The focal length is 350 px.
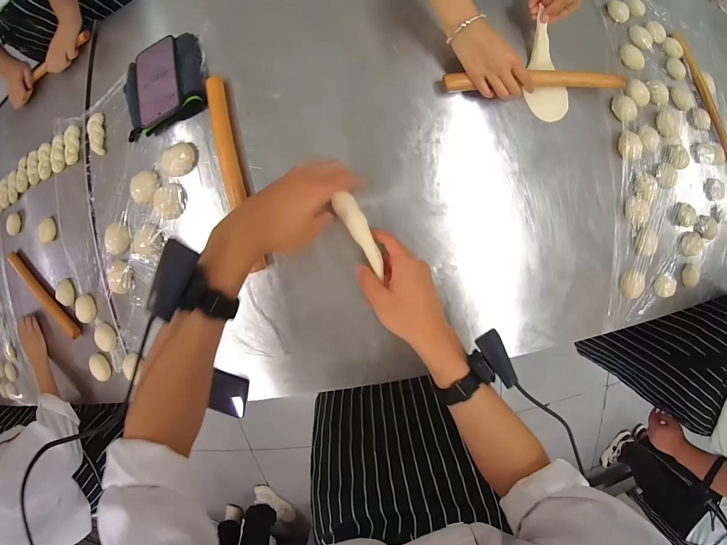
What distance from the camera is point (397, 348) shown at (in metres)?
0.51

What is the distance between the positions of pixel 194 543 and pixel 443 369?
12.44 inches

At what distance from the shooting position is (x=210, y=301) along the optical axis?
0.30 meters

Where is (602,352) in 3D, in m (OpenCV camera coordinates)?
(0.710, 0.231, 0.846)

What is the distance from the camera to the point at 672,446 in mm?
518

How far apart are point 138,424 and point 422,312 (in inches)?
12.72

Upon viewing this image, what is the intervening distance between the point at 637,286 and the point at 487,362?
14.00 inches

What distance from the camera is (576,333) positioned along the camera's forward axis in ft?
1.66

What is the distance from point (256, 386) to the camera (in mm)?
579

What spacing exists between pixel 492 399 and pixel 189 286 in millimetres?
340

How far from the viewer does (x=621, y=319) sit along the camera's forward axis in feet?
1.61

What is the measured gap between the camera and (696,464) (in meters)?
0.44

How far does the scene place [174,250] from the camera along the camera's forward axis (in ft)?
0.90

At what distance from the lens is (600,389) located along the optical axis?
56.50 inches

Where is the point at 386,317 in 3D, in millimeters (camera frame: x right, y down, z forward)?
(26, 51, 393)

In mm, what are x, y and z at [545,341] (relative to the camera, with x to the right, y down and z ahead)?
(299, 112, 512)
